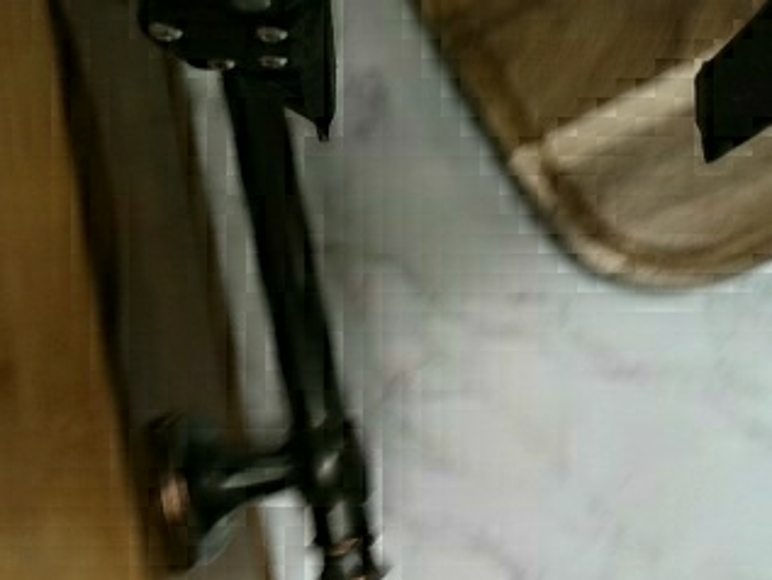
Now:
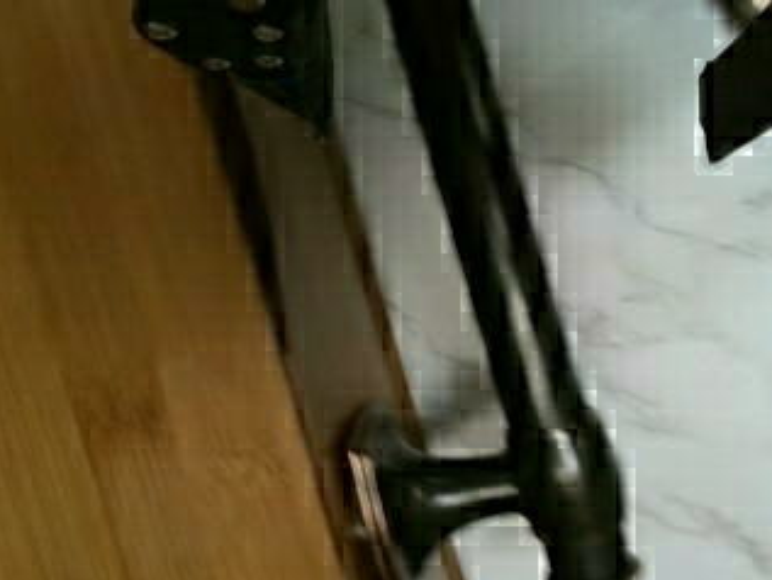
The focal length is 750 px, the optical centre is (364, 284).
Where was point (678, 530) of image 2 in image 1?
[454, 550]
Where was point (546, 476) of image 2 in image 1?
[311, 457]
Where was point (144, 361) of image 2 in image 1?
[5, 337]
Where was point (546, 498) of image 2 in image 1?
[311, 473]
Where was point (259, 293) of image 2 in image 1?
[94, 292]
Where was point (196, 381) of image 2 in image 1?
[40, 353]
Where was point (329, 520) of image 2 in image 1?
[127, 461]
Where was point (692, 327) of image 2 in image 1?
[470, 381]
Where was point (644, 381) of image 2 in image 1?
[432, 423]
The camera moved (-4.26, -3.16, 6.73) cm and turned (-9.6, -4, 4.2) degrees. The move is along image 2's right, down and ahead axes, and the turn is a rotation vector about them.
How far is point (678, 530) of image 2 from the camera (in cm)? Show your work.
Match in image 1: (454, 550)
Lens distortion: small
Without the rotation = (454, 550) rotated by (9.6, 4, -4.2) degrees = (517, 409)
Disparity in x = 517 - 678 = -161 px
Pixels from centre = 517 - 364 = 153 px
Depth = (focal length × move right - pixels from centre × move ahead) / disparity = (750 × (-4.26) - 153 × 6.73) / (-161) = (-3195 - 1029.69) / (-161) = -4224.69 / (-161) = 26.2 cm
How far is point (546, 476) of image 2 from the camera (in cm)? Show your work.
Match in image 1: (311, 457)
Lens distortion: small
Without the rotation = (311, 457) rotated by (9.6, 4, -4.2) degrees = (372, 330)
Disparity in x = 372 - 546 = -174 px
Pixels from centre = 372 - 364 = 8 px
Depth = (focal length × move right - pixels from centre × move ahead) / disparity = (750 × (-4.26) - 8 × 6.73) / (-174) = (-3195 - 53.84) / (-174) = -3248.84 / (-174) = 18.7 cm
